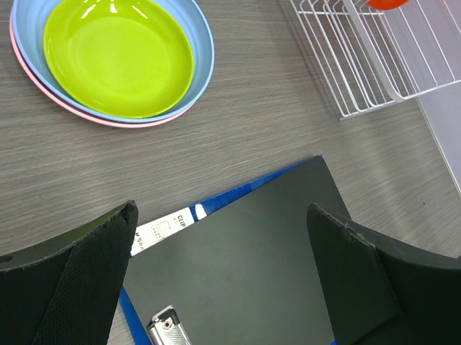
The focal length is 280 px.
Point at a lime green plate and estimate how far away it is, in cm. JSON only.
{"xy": [119, 54], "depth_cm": 31.1}
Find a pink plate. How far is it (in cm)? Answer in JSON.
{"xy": [122, 125], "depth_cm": 28.1}
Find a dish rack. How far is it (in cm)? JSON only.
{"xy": [405, 39], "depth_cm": 63.0}
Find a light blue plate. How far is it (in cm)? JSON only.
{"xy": [29, 14], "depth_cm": 27.1}
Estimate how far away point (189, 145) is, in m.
0.340
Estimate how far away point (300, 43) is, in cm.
48.7
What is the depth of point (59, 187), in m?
0.267
